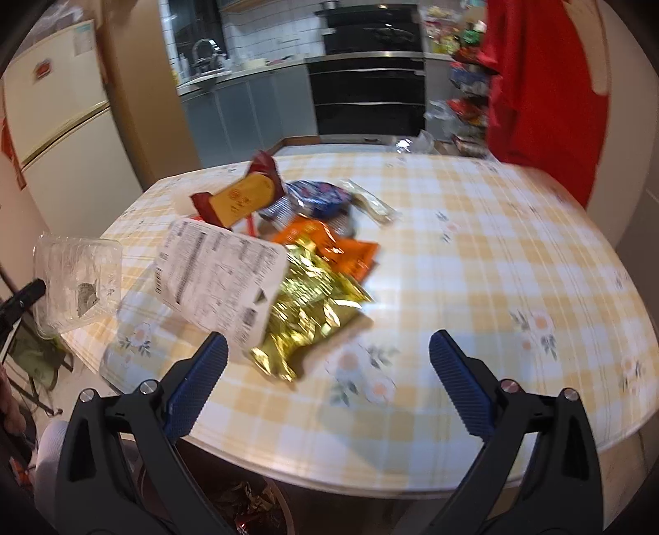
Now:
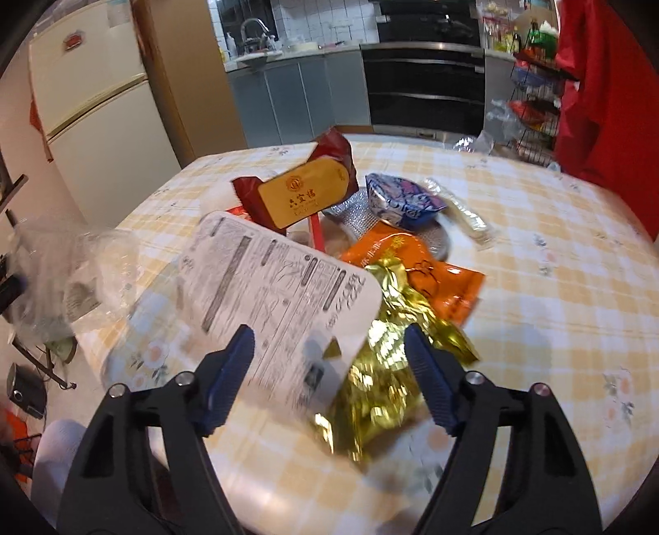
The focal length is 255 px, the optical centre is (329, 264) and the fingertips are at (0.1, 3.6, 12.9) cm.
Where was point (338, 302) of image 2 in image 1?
[263, 267]
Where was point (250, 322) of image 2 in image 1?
[208, 289]
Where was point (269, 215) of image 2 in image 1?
[218, 218]
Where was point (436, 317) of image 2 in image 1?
[336, 274]
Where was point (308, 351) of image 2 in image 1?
[246, 301]
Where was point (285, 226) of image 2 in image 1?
[229, 225]
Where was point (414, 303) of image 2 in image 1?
[320, 266]
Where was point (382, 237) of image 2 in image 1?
[298, 225]
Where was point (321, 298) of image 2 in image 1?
[252, 266]
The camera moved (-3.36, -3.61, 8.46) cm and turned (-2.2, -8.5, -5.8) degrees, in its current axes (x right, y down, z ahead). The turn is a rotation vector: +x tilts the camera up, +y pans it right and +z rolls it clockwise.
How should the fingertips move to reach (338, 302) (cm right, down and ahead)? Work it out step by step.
In image 1: (263, 267)
Lens distortion: small
Corrected for the turn = (263, 267) rotated by (2.2, 8.5, 5.8) degrees = (303, 253)
Disparity in y = 253 - 302 = -49 px
Pixels from centre = 253 - 264 = -11 px
Depth = (focal length * move down - pixels from centre * move ahead) / disparity = (255 * (-3.61) - (-11) * 8.46) / (-49) = (-920.55 - (-93.06)) / (-49) = -827.49 / (-49) = 16.9 cm
Right of the camera = (x - centre x) * depth / focal length = (338 - 329) * 16.9 / 255 = 0.6 cm
Down from the camera = (y - centre y) * depth / focal length = (302 - 264) * 16.9 / 255 = 2.5 cm
Offset = (right, down, depth) - fingertips = (0.6, 2.5, 16.9) - (0.1, 3.6, 12.9) = (0.5, -1.1, 4.0) cm
Would closing now pinch that exact spot? no
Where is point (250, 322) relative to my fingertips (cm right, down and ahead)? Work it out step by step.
In image 1: (208, 289)
Lens distortion: small
Corrected for the turn = (208, 289) rotated by (2.2, 8.5, 5.8) degrees = (250, 268)
Disparity in y = 268 - 322 = -54 px
Pixels from centre = 268 - 264 = 4 px
Depth = (focal length * move down - pixels from centre * move ahead) / disparity = (255 * (-3.61) - 4 * 8.46) / (-54) = (-920.55 - 33.84) / (-54) = -954.39 / (-54) = 17.7 cm
Right of the camera ~ -5.8 cm
Down from the camera ~ 4.3 cm
Offset = (right, down, depth) - fingertips = (-5.8, 4.3, 17.7) - (0.1, 3.6, 12.9) = (-5.9, 0.7, 4.8) cm
Would closing now pinch that exact spot? no
